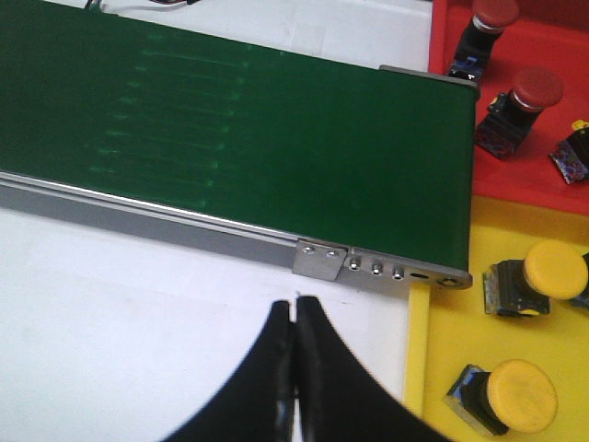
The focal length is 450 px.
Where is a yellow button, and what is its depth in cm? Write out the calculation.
Pixel: (520, 390)
Endpoints: (499, 419), (544, 374)
Apparent size = sqrt((544 - 499)^2 + (419 - 374)^2) = 64 px
Real size: about 3.6 cm
Distance from the camera = focal length * real size / apparent size = 450 * 3.6 / 64 = 25.3 cm
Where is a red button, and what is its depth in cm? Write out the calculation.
Pixel: (493, 14)
Endpoints: (474, 13), (518, 13)
Apparent size = 518 - 474 = 44 px
Real size: about 3.5 cm
Distance from the camera = focal length * real size / apparent size = 450 * 3.5 / 44 = 35.8 cm
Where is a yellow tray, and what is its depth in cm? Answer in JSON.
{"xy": [465, 335], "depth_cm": 33.8}
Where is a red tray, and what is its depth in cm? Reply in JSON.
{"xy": [548, 36], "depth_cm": 47.3}
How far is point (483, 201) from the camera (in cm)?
35.7
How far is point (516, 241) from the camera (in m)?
0.372
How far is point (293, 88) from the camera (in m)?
0.338
